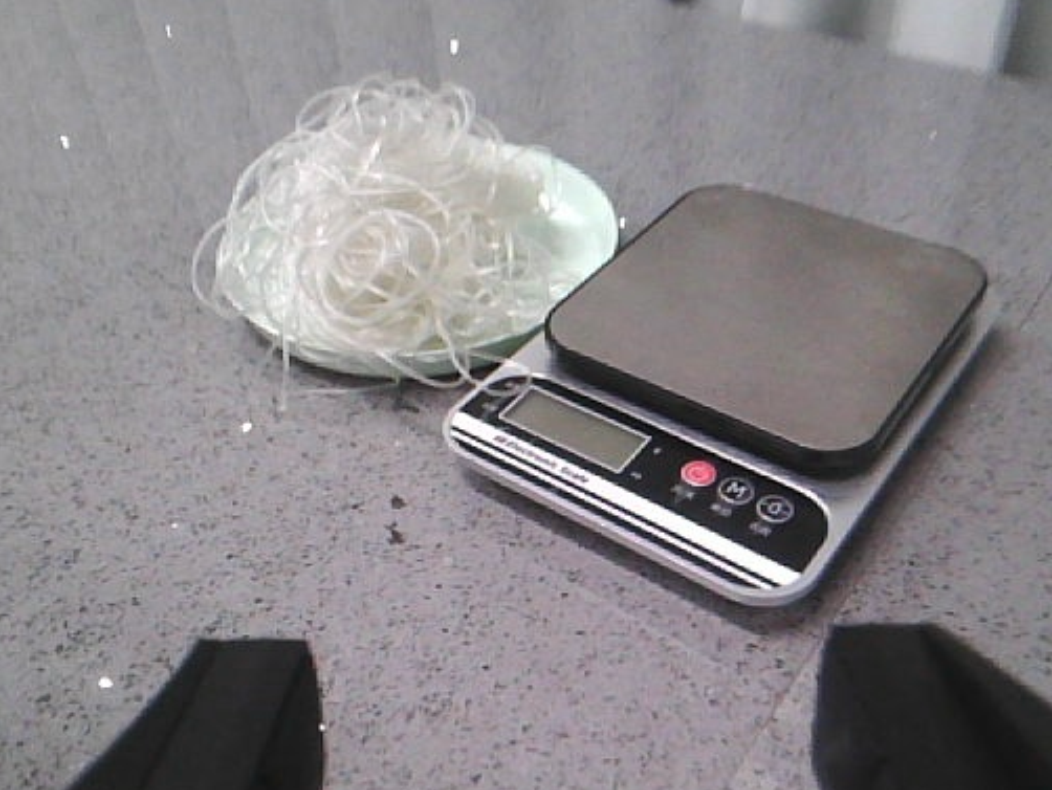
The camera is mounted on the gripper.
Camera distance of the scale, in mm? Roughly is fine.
Approximately 377 mm.
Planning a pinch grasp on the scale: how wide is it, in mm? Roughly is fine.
Approximately 147 mm.
